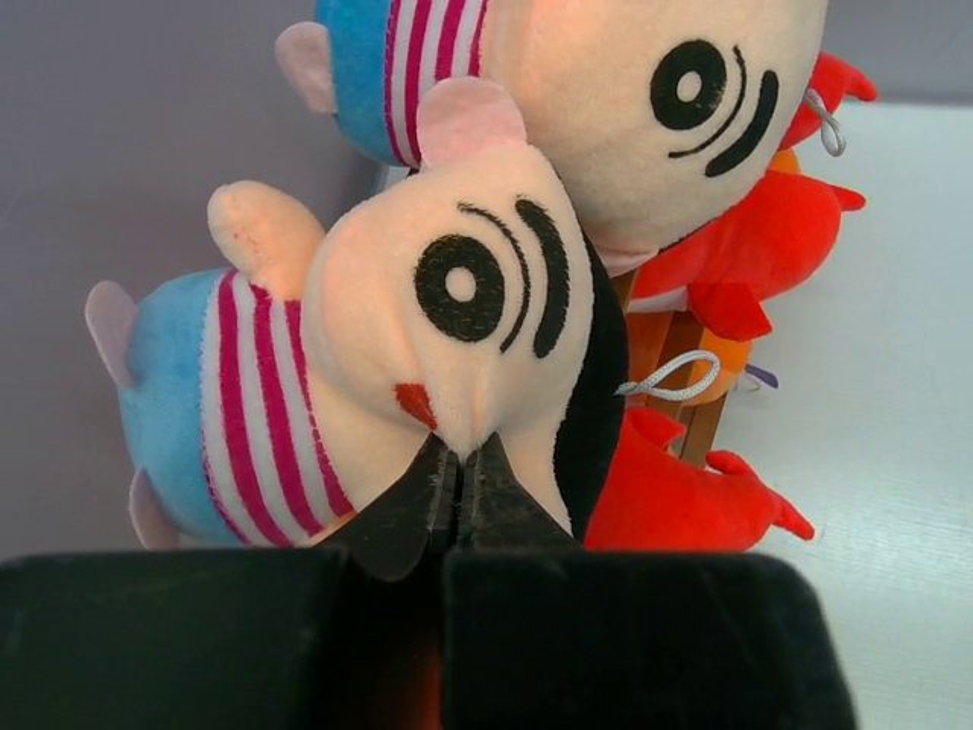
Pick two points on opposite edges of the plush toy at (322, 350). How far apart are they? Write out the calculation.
Physical size ≈ 13.4 cm
Opposite edges: (120, 396), (610, 286)
Apparent size = √((610 - 120)² + (396 - 286)²) = 502 px
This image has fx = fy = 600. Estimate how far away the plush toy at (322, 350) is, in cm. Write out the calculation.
Distance = focal length × physical size / apparent size = 600 × 13.4 / 502 = 16.0 cm
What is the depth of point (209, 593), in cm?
3.3
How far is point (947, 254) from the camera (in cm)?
49.5
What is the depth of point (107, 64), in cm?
32.5
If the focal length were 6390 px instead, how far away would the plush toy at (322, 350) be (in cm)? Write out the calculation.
Distance = focal length × physical size / apparent size = 6390 × 13.4 / 502 = 170.6 cm
